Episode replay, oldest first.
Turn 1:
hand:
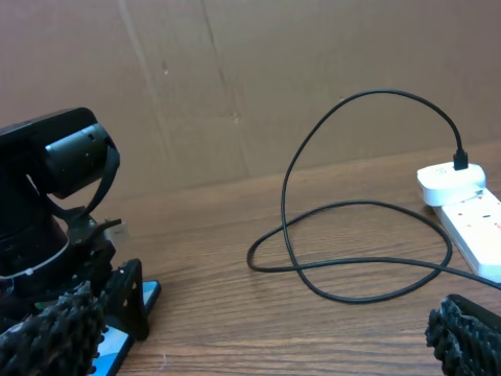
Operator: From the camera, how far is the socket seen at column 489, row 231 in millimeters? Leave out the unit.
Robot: 314
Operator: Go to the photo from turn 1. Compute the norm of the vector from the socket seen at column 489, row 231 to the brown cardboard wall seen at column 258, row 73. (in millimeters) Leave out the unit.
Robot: 416
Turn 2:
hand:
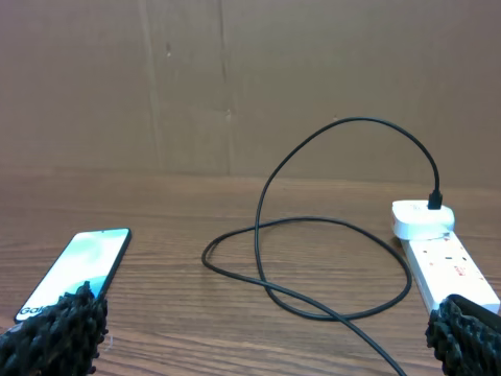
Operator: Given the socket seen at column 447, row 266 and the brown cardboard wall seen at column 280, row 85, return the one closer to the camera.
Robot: socket
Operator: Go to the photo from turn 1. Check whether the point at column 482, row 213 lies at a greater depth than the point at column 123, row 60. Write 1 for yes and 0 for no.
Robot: 0
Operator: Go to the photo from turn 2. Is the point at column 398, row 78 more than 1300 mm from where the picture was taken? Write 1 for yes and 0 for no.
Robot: 0
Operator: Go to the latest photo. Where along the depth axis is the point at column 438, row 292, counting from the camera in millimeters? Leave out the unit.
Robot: 317
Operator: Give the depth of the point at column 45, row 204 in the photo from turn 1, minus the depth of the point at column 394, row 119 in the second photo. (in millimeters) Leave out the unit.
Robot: -266
